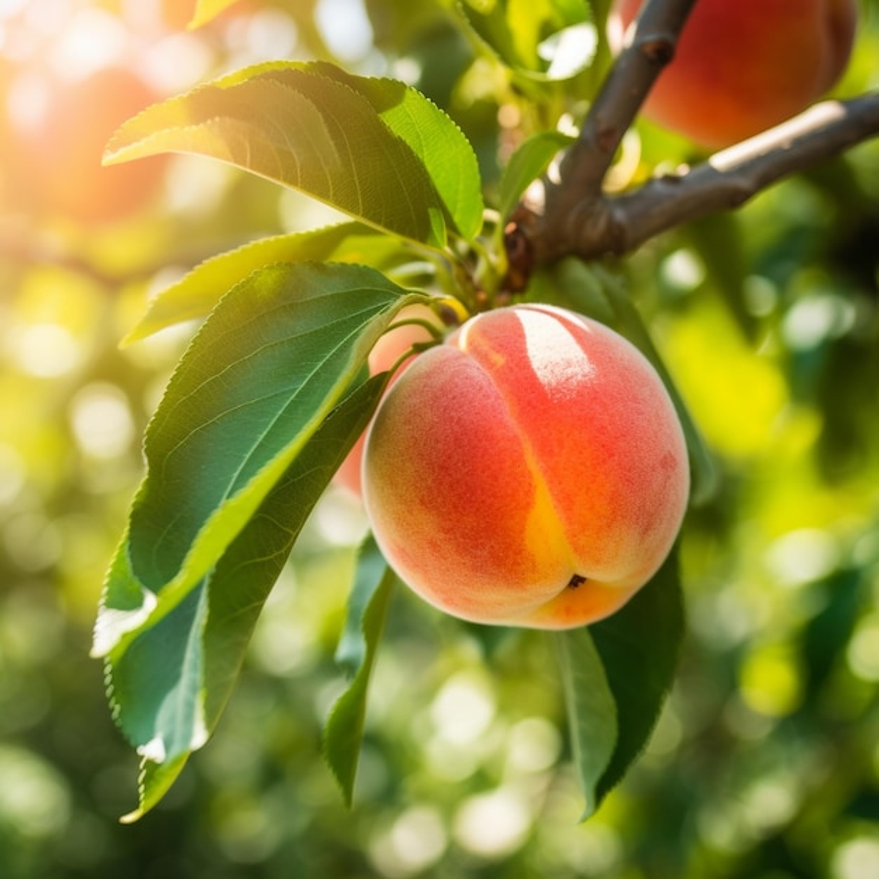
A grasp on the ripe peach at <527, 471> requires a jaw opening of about seven centimetres.
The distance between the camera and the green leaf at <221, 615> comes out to thirty-three centimetres.
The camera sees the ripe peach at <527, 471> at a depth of thirty-five centimetres.
